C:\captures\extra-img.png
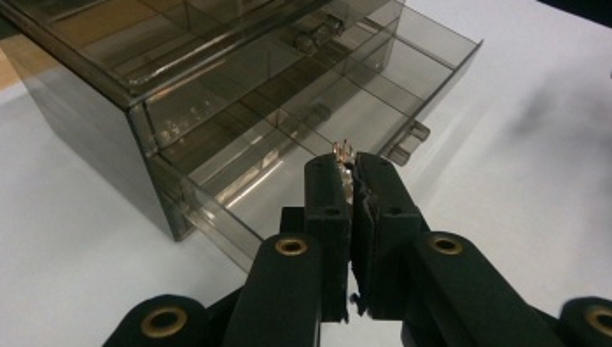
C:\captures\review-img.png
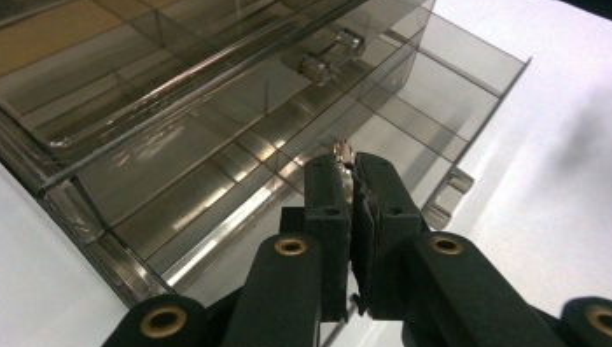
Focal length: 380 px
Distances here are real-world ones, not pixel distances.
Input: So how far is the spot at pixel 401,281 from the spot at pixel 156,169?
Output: It's about 8.2 centimeters.
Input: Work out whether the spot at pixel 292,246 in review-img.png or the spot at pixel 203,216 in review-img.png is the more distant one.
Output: I think the spot at pixel 203,216 in review-img.png.
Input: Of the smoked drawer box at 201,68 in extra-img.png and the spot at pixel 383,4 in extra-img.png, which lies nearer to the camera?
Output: The smoked drawer box at 201,68 in extra-img.png, it seems.
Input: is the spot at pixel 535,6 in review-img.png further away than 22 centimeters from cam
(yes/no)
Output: Yes.
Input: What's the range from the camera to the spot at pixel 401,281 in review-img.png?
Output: Close to 7.9 centimeters.
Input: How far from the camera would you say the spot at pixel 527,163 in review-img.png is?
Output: It's roughly 25.4 centimeters from the lens.
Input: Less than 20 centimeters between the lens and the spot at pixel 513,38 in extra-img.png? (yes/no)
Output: No.
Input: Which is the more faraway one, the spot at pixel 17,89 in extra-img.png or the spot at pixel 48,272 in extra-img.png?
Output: The spot at pixel 17,89 in extra-img.png, it's more distant.
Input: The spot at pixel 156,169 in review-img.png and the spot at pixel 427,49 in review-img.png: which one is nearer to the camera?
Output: Closer: the spot at pixel 156,169 in review-img.png
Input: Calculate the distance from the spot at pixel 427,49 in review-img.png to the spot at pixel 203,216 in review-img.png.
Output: My estimate is 17.8 centimeters.
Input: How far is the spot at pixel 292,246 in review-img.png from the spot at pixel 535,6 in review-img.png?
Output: Around 44.3 centimeters.
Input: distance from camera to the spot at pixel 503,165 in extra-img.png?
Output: About 28.3 centimeters.
